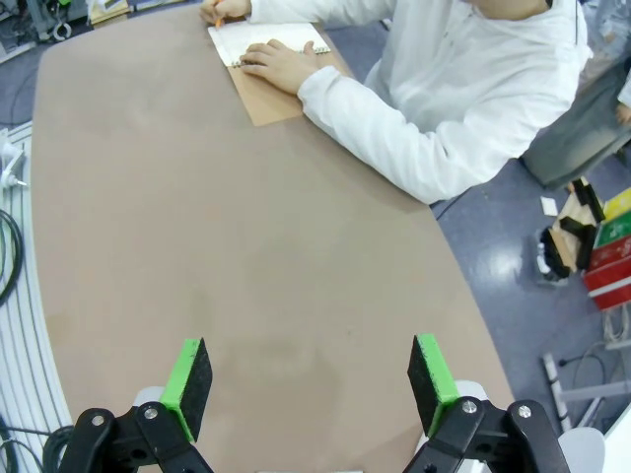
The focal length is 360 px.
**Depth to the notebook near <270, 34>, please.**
614 mm

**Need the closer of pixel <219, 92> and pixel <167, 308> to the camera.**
pixel <167, 308>

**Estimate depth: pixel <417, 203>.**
550 mm

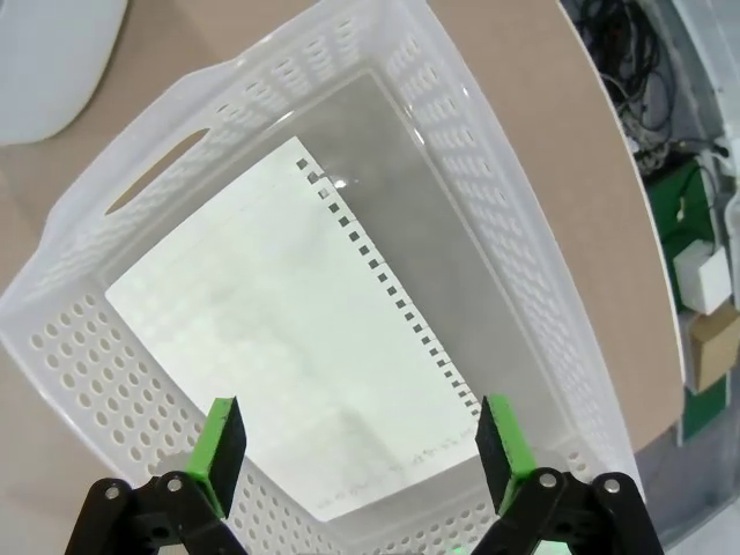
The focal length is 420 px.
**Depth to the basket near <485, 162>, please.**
134 mm

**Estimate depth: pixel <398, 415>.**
237 mm

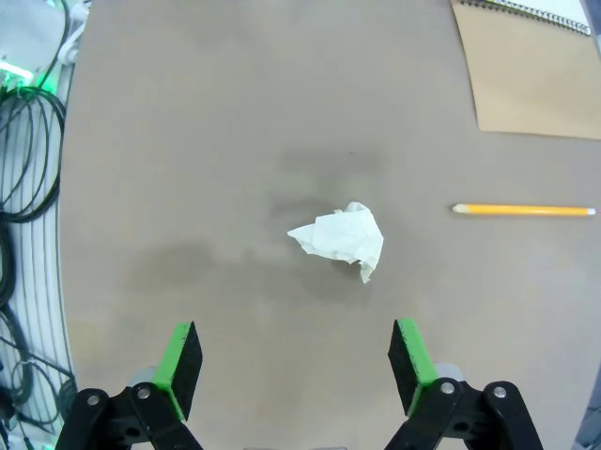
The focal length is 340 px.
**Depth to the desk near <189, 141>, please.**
266 mm

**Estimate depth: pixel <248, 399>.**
276 mm

